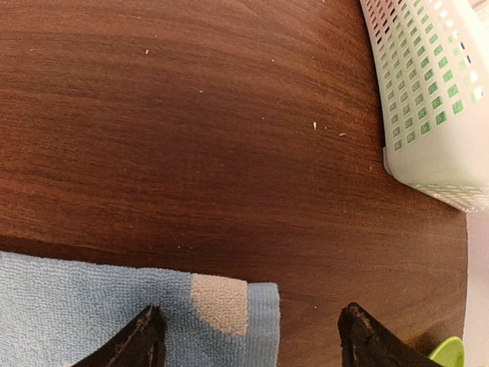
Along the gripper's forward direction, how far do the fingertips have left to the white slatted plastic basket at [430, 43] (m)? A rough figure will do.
0.08
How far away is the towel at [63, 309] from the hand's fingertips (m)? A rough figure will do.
0.08
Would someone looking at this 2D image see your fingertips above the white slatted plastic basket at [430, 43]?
no
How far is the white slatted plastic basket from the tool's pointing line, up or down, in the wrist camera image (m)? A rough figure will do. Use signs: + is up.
0.12
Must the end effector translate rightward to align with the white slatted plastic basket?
yes
